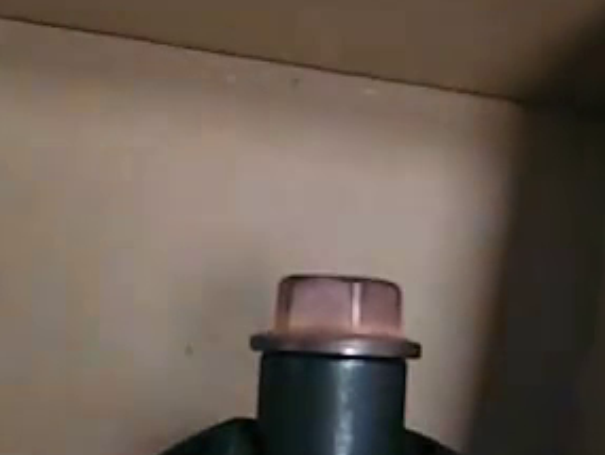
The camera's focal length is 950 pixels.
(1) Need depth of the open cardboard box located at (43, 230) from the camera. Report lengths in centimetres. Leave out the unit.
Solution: 18.1
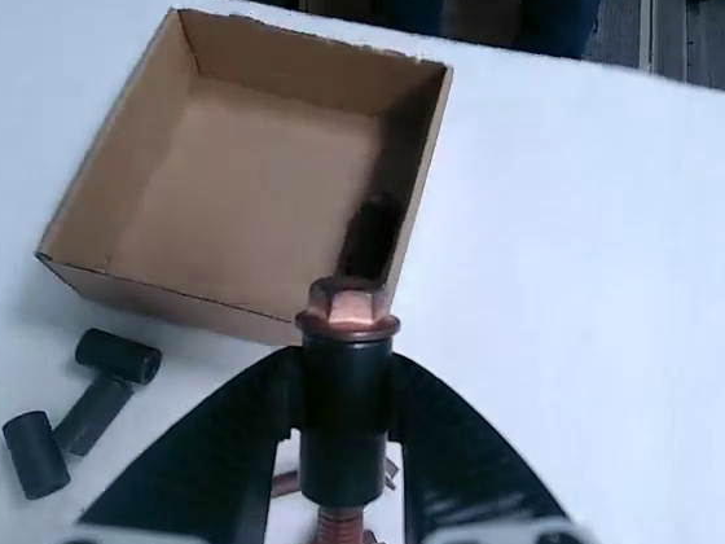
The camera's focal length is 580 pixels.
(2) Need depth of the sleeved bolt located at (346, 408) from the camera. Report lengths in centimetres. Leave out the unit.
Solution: 12.6
